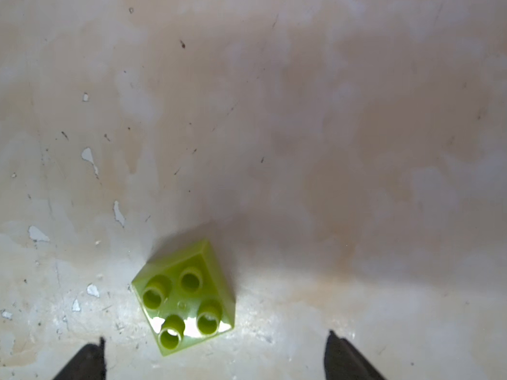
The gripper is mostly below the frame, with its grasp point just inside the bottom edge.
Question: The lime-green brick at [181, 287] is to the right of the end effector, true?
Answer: No.

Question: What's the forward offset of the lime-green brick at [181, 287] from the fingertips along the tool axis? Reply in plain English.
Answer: The lime-green brick at [181, 287] lies ahead of the gripper tips, along the gripper axis, by 3.0 cm.

